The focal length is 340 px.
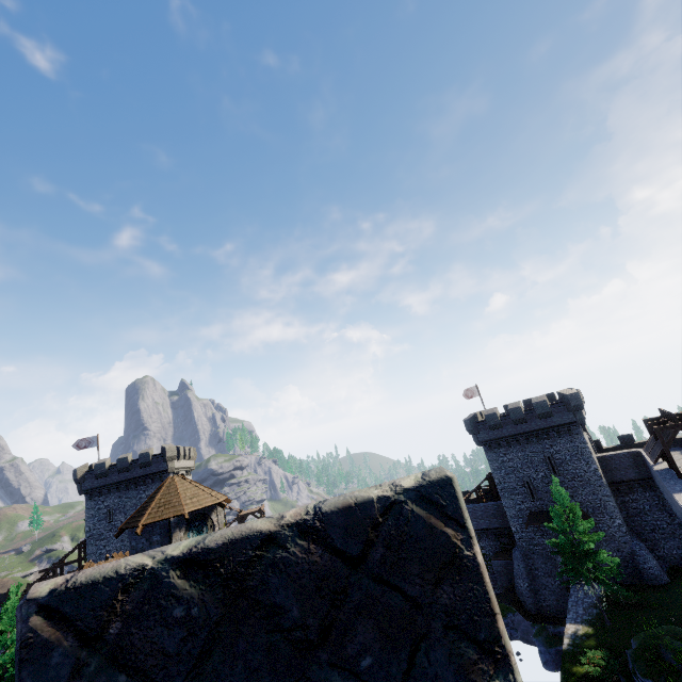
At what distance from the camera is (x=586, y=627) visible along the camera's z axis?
85.8 feet

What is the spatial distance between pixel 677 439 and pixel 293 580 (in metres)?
47.7

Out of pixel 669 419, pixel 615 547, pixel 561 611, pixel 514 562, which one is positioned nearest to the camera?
pixel 669 419

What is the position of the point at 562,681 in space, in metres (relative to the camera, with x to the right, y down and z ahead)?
(14.16, 21.81, 21.84)

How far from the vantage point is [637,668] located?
18750mm

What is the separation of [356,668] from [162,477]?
50.8 m

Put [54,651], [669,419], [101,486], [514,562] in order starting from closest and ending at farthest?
[54,651] < [669,419] < [514,562] < [101,486]

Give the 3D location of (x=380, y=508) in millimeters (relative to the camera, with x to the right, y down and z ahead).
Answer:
(131, 551, 1120)

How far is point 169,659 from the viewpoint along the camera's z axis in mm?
928

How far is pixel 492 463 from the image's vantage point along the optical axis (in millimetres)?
38281

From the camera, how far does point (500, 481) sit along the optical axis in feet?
124

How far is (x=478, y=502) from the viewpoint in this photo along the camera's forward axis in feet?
139

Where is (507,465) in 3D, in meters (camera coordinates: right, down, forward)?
(18.29, 13.62, 37.41)

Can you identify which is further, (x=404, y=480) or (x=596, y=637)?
(x=596, y=637)

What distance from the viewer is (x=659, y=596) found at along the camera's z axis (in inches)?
1086

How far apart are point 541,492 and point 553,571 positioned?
7.36 metres

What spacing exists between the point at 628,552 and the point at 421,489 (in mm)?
43734

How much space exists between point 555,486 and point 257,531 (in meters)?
34.5

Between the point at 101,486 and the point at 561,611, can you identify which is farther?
the point at 101,486

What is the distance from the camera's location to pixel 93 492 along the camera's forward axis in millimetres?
41906

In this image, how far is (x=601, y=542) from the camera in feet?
105

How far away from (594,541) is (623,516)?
1150cm

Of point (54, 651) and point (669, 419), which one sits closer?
point (54, 651)
